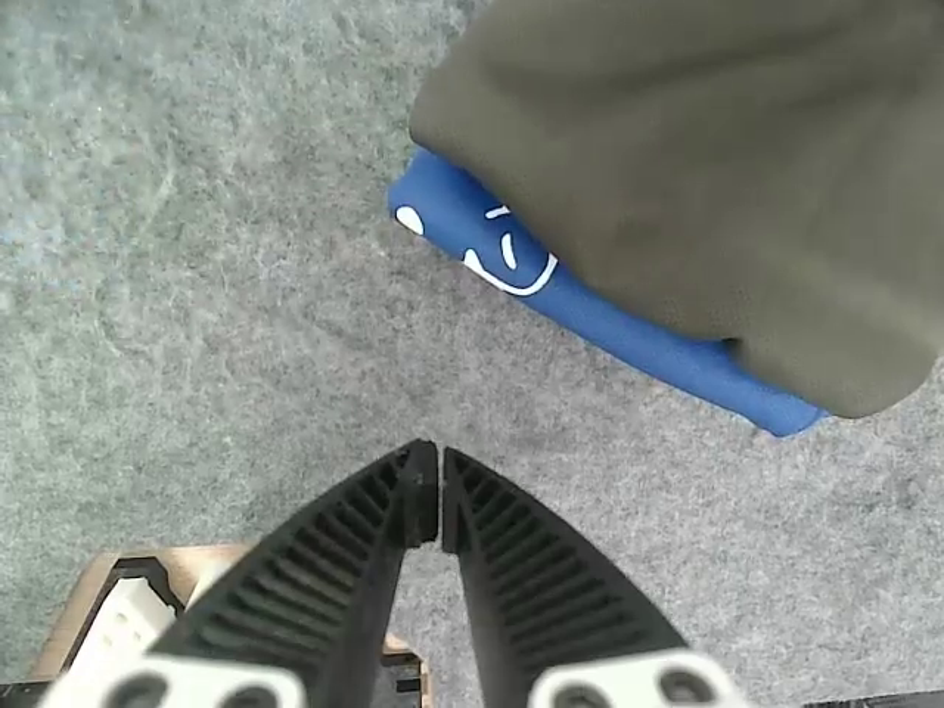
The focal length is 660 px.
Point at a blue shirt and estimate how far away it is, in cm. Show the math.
Pixel: (590, 316)
Opposite edges: (400, 177), (792, 434)
Apparent size = √((792 − 400)² + (434 − 177)²) = 469 px
Real size ≈ 14.3 cm
Distance = focal length × real size / apparent size = 660 × 14.3 / 469 = 20.1 cm
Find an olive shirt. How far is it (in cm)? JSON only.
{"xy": [693, 164], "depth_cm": 17.0}
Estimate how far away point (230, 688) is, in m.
0.07
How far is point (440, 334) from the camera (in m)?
0.25
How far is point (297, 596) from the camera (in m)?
0.09
